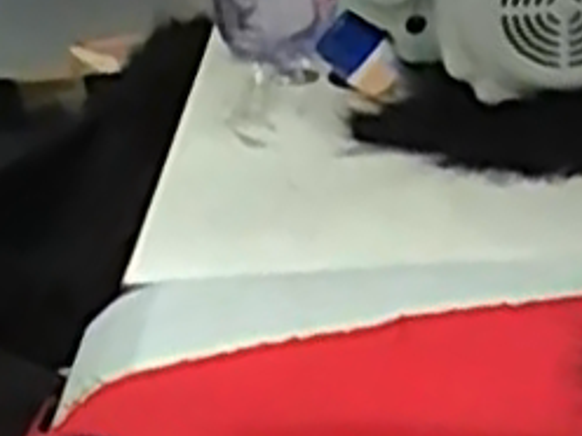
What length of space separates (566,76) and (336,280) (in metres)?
0.183

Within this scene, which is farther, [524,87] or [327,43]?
[327,43]

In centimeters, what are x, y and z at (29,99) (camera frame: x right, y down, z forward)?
(-26.4, -11.9, 149.2)

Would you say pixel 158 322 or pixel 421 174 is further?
pixel 421 174

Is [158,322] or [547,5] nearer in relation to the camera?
[158,322]

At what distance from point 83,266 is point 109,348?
0.657 meters

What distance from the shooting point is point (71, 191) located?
1305 mm

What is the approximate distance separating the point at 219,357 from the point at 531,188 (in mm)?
213

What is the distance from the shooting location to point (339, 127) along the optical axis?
2.515 ft

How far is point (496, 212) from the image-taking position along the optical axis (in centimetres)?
68.0

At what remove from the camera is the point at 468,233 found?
65.8 cm

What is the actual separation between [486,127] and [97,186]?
628 millimetres

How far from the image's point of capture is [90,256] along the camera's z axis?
4.048 ft

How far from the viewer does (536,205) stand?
681mm

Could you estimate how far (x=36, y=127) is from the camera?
1442mm

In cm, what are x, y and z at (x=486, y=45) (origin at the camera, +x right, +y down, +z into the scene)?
(9.1, -8.0, 69.2)

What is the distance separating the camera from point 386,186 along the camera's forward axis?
0.700 m

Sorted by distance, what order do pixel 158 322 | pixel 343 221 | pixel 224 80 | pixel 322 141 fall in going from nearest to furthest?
pixel 158 322
pixel 343 221
pixel 322 141
pixel 224 80

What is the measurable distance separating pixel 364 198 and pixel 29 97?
0.861 m

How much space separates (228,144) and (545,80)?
179 mm

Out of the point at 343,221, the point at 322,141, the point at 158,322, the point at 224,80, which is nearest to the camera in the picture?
the point at 158,322

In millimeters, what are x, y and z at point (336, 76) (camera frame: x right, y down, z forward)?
(26, -82, 854)

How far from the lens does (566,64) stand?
2.295 feet
